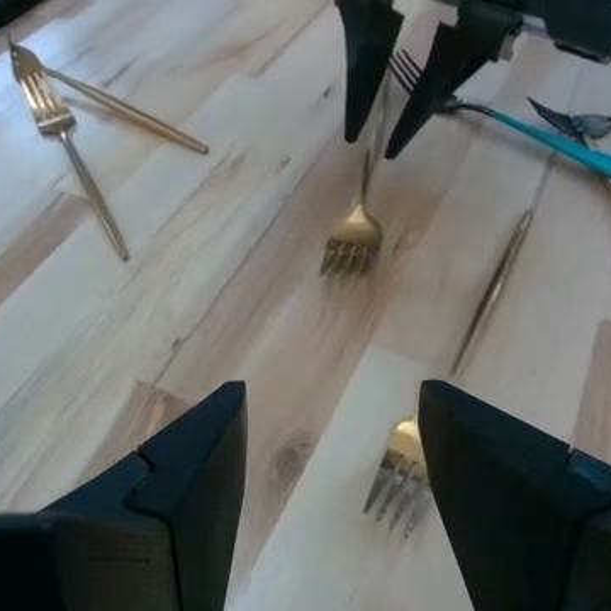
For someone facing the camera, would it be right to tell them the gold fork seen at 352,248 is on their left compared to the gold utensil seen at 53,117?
yes
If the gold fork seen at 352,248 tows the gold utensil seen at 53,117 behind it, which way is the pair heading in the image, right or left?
right
